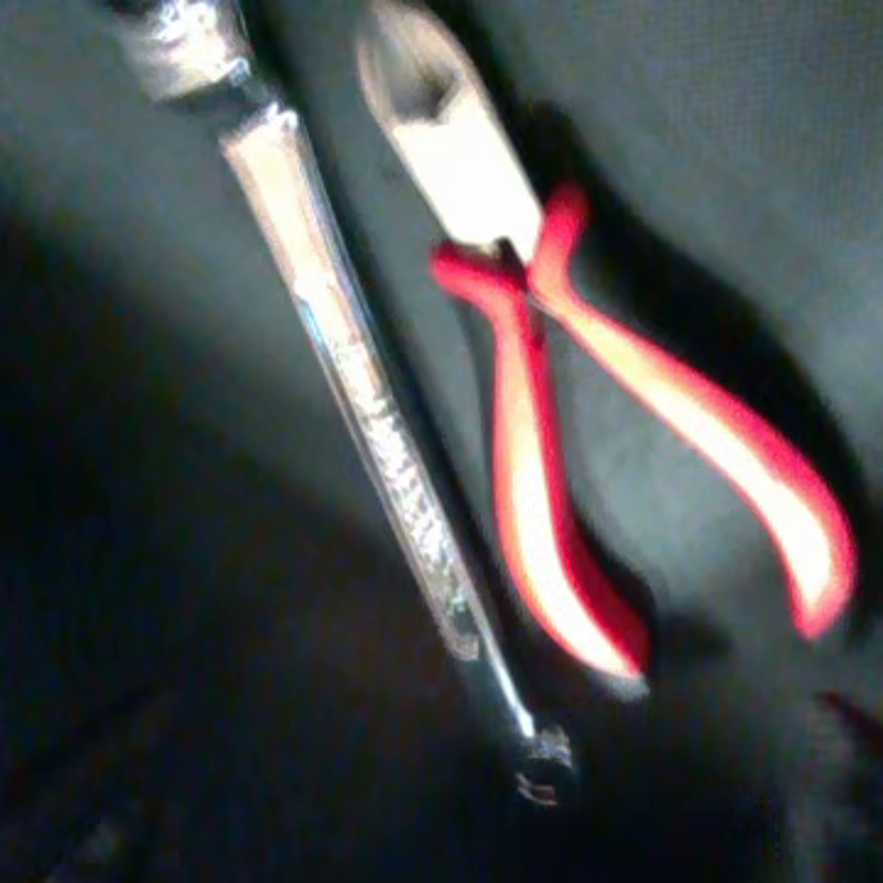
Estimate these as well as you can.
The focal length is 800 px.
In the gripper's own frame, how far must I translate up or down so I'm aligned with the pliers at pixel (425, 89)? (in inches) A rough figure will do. 3 inches up.
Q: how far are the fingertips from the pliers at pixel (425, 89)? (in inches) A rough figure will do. 3 inches.
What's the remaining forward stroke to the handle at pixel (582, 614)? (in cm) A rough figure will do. 3 centimetres.
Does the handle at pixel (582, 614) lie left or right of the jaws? Right.
